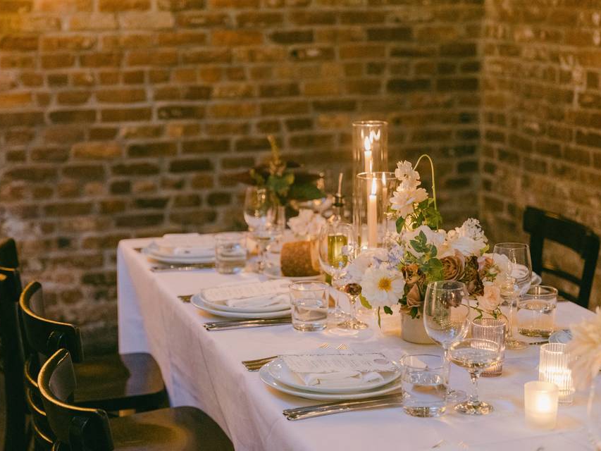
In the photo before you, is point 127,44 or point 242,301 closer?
point 242,301

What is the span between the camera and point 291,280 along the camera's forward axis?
271cm

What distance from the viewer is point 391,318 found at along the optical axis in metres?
2.33

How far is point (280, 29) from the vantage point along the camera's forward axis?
167 inches

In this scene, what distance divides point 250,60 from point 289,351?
239 cm

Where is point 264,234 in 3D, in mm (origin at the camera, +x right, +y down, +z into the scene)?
(-112, 28, 2903)

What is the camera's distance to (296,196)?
119 inches

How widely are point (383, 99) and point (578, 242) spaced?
1753 mm

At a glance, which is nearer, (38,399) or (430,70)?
(38,399)

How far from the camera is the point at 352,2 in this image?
4311mm

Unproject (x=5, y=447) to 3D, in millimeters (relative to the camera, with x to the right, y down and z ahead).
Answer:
(-899, 679, 2837)

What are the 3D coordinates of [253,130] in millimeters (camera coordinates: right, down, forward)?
(-220, -444, 4318)

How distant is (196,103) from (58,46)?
650mm

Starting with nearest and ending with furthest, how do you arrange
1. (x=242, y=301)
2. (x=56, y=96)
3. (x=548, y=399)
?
(x=548, y=399) < (x=242, y=301) < (x=56, y=96)

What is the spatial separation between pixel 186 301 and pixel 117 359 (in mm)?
624

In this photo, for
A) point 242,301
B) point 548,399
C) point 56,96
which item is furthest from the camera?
point 56,96

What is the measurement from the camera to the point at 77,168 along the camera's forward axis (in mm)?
4138

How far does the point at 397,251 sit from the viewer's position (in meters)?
2.07

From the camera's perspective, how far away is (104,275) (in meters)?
4.26

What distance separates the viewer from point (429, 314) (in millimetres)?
1798

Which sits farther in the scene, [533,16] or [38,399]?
[533,16]

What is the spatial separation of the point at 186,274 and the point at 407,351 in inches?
39.2

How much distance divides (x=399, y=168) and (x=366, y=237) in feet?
1.64
